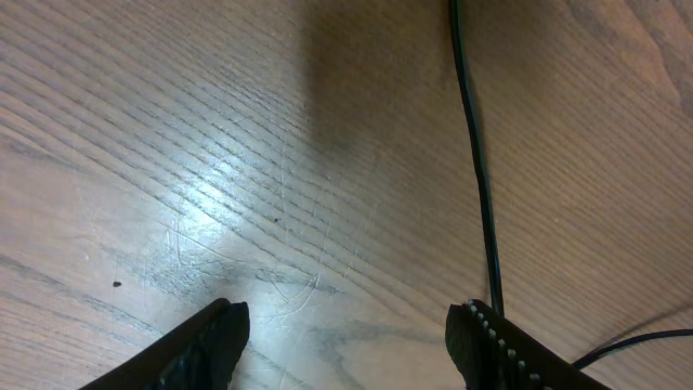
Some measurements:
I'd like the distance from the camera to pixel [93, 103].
6.1 inches
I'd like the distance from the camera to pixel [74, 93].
6.0 inches
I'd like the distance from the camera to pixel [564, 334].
9.1 inches
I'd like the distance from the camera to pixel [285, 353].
8.4 inches
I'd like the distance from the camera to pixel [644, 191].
7.8 inches
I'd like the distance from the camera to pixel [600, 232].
8.1 inches
